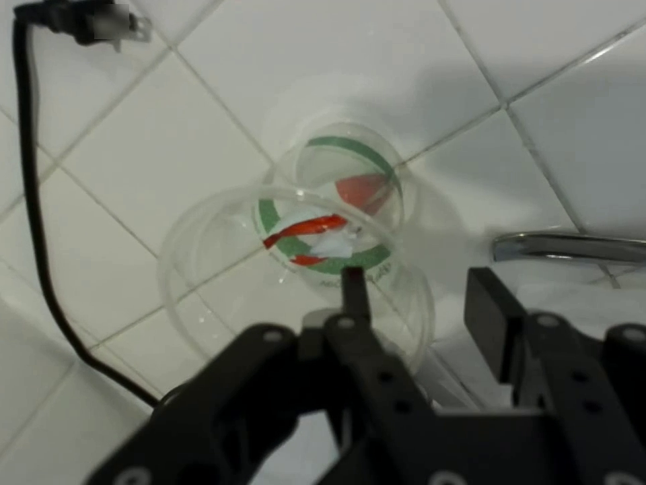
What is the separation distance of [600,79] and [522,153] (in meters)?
0.04

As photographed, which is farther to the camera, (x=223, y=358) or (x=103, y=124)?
(x=103, y=124)

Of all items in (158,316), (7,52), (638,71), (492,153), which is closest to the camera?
(638,71)

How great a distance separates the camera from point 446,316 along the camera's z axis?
11.47 inches

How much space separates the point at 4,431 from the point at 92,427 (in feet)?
0.20

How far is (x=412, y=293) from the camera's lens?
0.941 ft

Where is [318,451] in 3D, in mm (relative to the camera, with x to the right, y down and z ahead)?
(-3, 170, 402)

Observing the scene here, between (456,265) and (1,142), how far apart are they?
268mm

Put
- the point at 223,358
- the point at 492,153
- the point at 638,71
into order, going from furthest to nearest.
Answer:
1. the point at 492,153
2. the point at 638,71
3. the point at 223,358

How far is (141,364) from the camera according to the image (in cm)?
38.4

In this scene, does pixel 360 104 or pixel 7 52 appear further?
pixel 7 52

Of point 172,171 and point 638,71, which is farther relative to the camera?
point 172,171

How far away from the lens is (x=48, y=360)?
0.37 m

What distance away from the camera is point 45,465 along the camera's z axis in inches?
13.35

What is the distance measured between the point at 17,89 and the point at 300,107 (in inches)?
5.87

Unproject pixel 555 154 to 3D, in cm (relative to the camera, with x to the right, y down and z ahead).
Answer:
(10.6, -4.0, 22.3)

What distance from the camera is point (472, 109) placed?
0.22m

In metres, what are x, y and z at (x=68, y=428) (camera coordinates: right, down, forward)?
(-0.184, 0.135, 0.361)

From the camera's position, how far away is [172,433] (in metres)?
0.09

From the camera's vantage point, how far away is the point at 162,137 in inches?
10.36

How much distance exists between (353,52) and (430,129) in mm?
50

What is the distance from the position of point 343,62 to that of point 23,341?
12.10 inches

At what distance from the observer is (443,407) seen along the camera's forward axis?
335 millimetres
